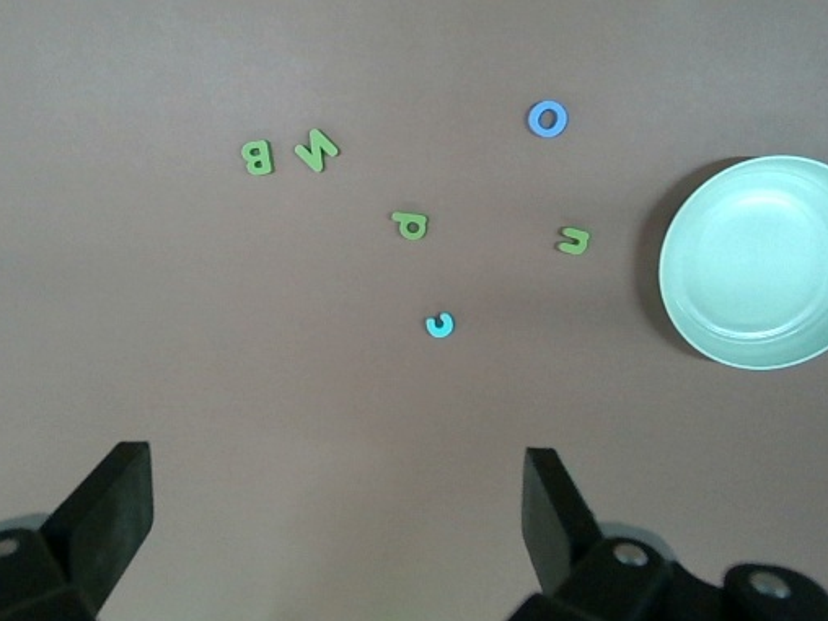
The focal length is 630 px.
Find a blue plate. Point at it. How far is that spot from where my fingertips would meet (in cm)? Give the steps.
Where the fingertips would meet: pixel (338, 478), depth ≈ 16.4 cm
Blue plate: pixel (773, 248), depth ≈ 58.5 cm
Forward = object depth − fingertip depth = 58.5 − 16.4 = 42.1 cm
Right of the fingertips ≈ 37.9 cm
Down from the fingertips ≈ -5.4 cm
Distance = √(forward² + right² + down²) = √(42.1² + 37.9² + (-5.4)²) = 56.9 cm
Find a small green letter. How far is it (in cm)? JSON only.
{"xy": [255, 152], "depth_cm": 59.4}
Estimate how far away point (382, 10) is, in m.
0.569
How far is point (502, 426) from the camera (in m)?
0.633
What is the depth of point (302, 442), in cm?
64.6
